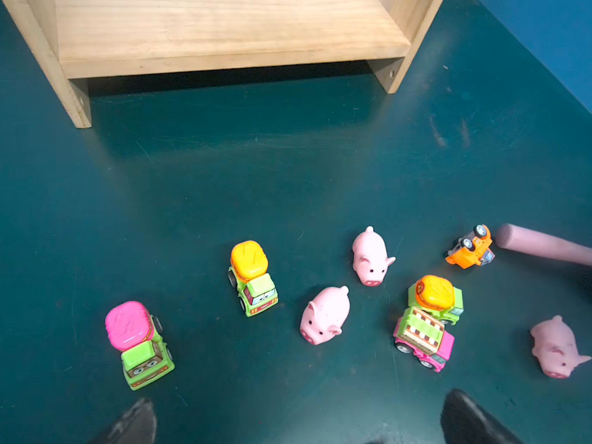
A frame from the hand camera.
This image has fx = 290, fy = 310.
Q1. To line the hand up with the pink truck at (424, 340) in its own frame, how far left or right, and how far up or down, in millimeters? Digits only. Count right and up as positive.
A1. (105, -81)

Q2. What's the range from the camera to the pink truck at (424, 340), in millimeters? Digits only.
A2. 231

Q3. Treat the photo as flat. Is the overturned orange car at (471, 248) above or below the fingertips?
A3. Above

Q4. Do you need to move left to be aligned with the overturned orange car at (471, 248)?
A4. No

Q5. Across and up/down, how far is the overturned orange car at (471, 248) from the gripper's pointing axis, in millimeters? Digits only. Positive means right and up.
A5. (184, -49)

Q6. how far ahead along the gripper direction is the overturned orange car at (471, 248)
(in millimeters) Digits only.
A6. 198

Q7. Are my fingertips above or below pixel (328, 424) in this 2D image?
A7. Above

